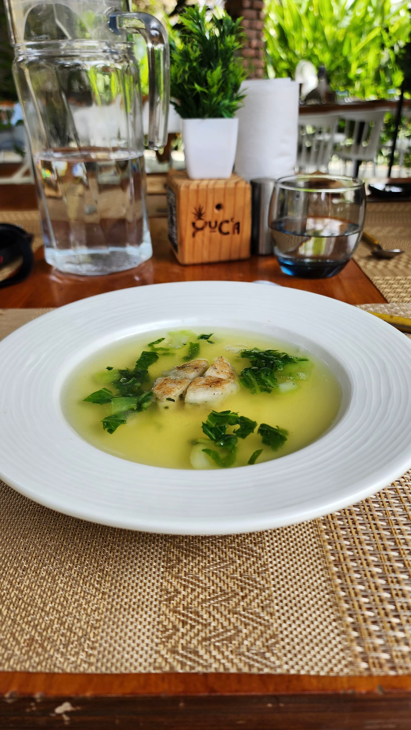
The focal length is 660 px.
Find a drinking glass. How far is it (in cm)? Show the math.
Location: (316, 223)
Endpoints: (298, 276), (332, 176)
Span in the image = sqrt((332 - 298)^2 + (276 - 176)^2) = 106 px
Real span ≈ 9.7 cm
Depth = focal length * real span / span in the image = 660 * 9.7 / 106 = 60.4 cm
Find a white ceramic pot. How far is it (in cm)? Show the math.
Location: (209, 147)
Endpoints: (207, 178), (212, 119)
Span in the image = sqrt((212 - 207)^2 + (178 - 119)^2) = 59 px
Real span ≈ 5.5 cm
Depth = focal length * real span / span in the image = 660 * 5.5 / 59 = 61.5 cm
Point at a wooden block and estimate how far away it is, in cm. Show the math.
Location: (209, 218)
Endpoints: (173, 170), (238, 258)
Span in the image = sqrt((238 - 173)^2 + (258 - 170)^2) = 109 px
Real span ≈ 10.5 cm
Depth = focal length * real span / span in the image = 660 * 10.5 / 109 = 63.6 cm
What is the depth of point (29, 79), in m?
0.579
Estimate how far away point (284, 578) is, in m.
0.335
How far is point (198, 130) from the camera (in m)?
0.609
